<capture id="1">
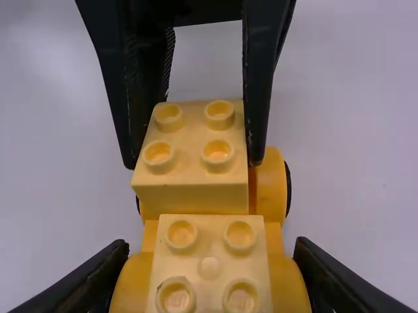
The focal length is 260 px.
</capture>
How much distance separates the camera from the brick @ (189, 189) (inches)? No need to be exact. approximately 3 inches
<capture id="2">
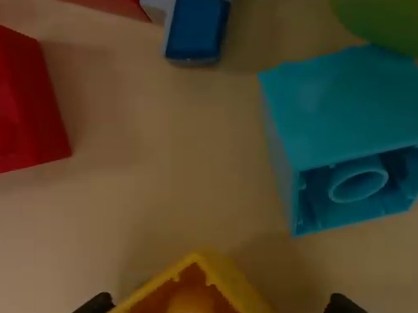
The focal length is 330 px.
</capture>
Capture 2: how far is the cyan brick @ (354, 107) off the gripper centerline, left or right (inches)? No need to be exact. right 1 inch
